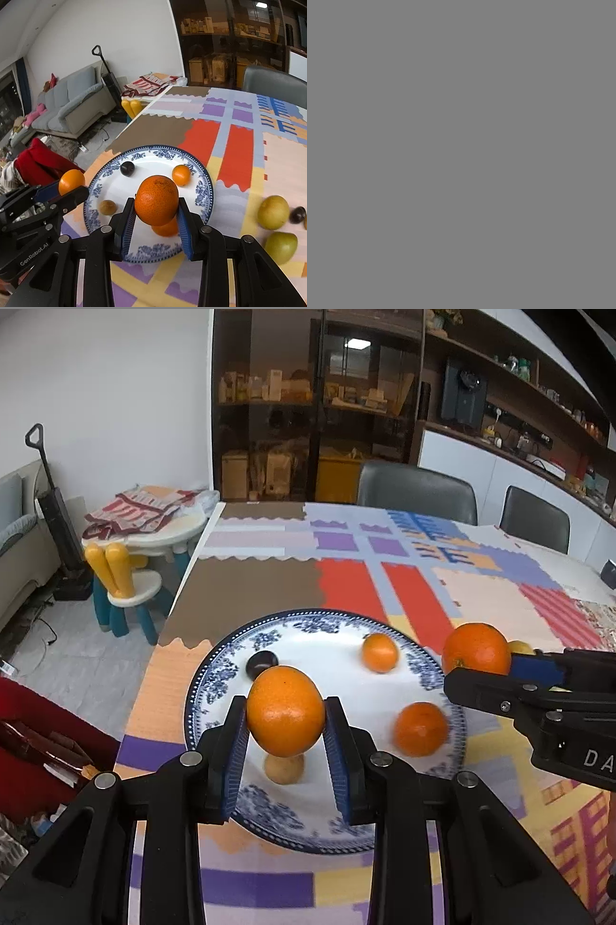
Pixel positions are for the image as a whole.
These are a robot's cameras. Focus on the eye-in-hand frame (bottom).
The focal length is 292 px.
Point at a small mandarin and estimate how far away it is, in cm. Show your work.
Pixel: (379, 652)
Edge pixels: (374, 672), (385, 634)
Apparent size = sqrt((385 - 374)^2 + (672 - 634)^2) = 40 px
Actual size: about 3.3 cm
Depth = focal length * actual size / apparent size = 292 * 3.3 / 40 = 24.1 cm
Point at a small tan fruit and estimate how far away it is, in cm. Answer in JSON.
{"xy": [283, 768], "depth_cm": 16.0}
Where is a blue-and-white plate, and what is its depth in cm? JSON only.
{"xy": [213, 659], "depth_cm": 23.4}
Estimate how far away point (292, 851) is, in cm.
14.1
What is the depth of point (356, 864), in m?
0.134
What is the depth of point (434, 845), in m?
0.134
